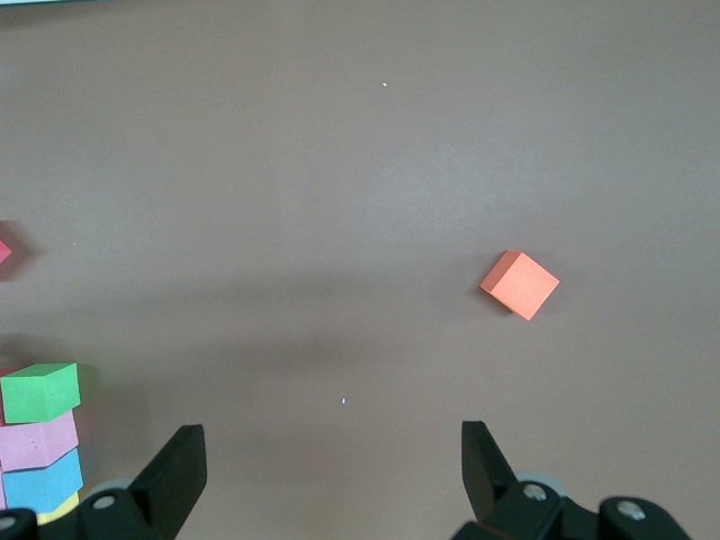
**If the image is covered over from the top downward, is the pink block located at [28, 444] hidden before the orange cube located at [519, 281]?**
No

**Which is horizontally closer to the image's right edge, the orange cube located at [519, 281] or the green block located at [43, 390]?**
The orange cube

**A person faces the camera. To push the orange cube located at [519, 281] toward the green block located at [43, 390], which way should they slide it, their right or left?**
Right

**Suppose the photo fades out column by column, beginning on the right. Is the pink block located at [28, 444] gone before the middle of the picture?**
No

